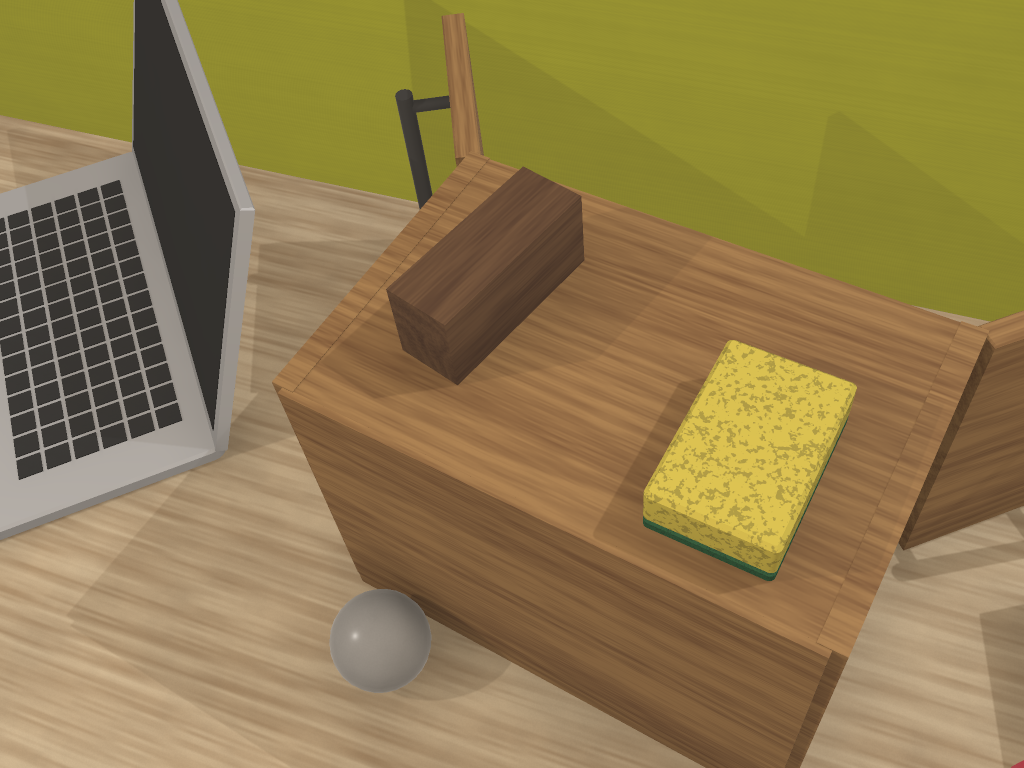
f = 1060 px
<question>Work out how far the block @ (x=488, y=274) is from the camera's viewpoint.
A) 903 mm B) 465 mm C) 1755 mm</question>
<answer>B</answer>
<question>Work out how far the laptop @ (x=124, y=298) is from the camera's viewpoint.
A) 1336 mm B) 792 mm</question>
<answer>B</answer>
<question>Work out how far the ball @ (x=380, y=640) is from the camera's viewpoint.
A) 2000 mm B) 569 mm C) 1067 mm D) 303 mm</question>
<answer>B</answer>
